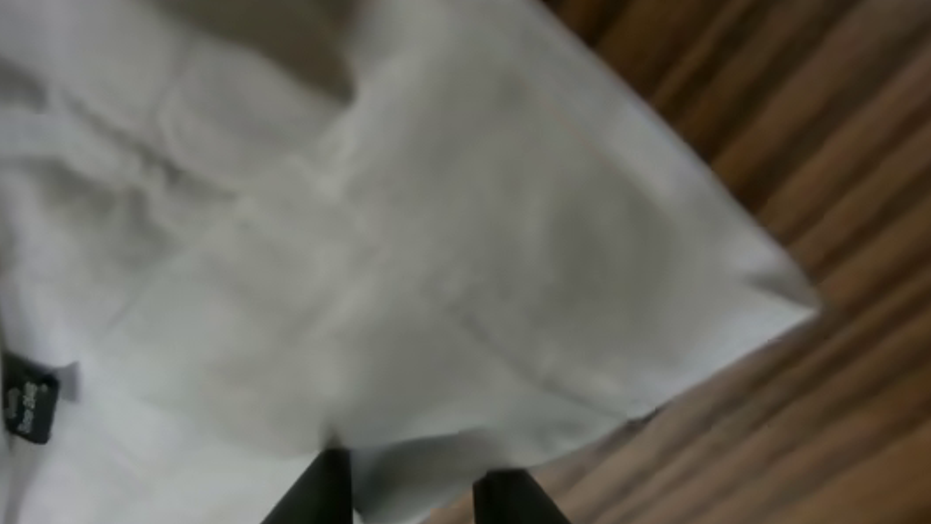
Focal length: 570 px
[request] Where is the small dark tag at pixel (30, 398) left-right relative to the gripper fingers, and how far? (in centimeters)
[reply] left by 7.0
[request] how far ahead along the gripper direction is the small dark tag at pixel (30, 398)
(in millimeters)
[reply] 9
